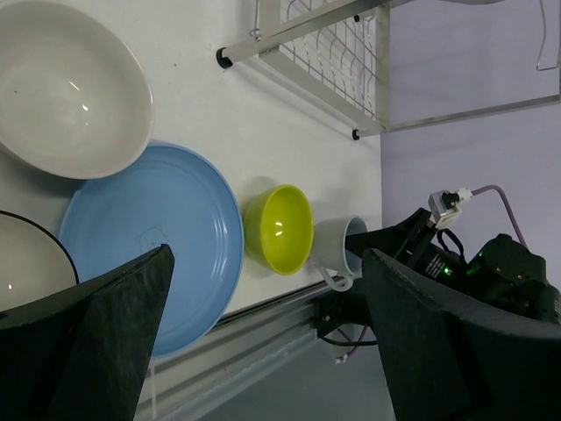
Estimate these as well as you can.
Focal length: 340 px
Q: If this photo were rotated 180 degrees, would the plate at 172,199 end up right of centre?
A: yes
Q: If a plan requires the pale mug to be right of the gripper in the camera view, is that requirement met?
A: yes
